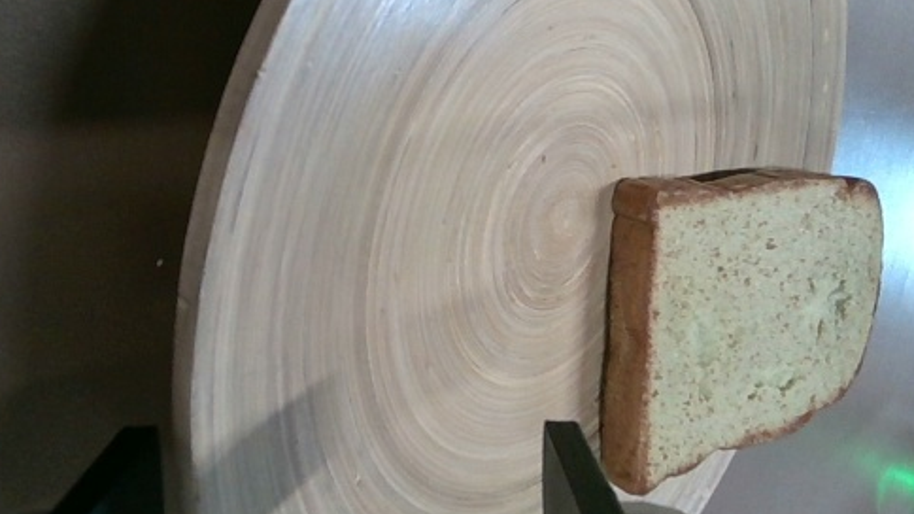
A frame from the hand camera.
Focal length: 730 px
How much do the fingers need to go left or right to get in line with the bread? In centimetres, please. 14.0 right
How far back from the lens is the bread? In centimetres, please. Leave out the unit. 27.5
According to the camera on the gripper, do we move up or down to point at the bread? up
